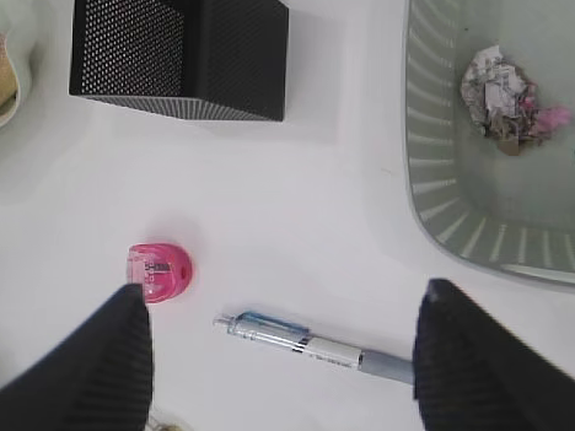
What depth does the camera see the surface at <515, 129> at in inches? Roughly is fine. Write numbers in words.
Twelve inches.

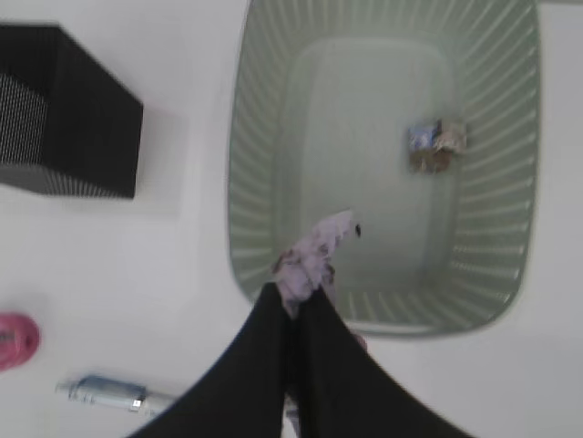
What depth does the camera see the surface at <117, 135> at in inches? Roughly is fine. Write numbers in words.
Twelve inches.

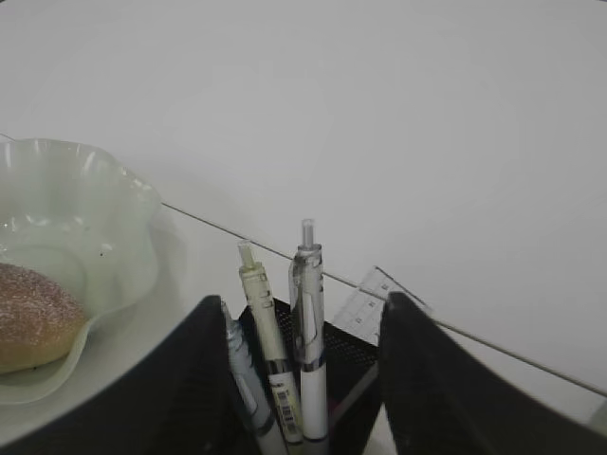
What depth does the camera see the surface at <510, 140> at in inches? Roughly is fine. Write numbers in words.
Eighteen inches.

